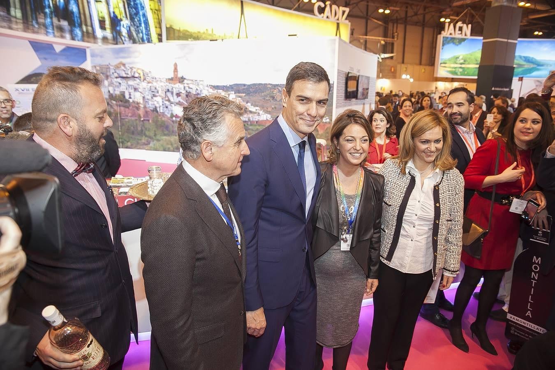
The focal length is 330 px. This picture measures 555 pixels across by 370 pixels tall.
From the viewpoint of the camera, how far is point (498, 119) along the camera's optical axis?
4910mm

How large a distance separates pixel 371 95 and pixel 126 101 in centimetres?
427

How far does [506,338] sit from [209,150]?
10.7 feet

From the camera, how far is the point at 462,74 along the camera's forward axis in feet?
58.5

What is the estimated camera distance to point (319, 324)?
2195mm

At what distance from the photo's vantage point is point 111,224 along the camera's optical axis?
1548 millimetres

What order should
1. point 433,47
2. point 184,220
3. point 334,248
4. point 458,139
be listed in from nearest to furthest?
point 184,220, point 334,248, point 458,139, point 433,47

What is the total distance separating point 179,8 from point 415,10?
72.0ft

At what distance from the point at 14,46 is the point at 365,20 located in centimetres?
2187

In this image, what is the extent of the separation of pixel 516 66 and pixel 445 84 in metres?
3.87

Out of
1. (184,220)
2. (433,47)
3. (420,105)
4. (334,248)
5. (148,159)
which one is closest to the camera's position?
(184,220)

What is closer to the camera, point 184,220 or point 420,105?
point 184,220

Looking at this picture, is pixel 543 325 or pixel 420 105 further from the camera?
pixel 420 105

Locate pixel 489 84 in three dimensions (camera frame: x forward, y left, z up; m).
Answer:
(11.14, -7.16, 3.40)

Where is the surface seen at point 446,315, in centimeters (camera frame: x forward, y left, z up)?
(333, -171, -132)

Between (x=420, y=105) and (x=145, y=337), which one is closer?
(x=145, y=337)

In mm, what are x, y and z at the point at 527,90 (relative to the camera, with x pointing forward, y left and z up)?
(13531, -10231, 3865)

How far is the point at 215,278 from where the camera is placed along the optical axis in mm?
1337

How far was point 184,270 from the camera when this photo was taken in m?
1.19

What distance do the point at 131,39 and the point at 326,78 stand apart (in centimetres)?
515

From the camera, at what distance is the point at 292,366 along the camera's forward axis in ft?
6.78

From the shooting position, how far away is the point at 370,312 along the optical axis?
3.29m

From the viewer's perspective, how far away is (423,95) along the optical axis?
16469mm
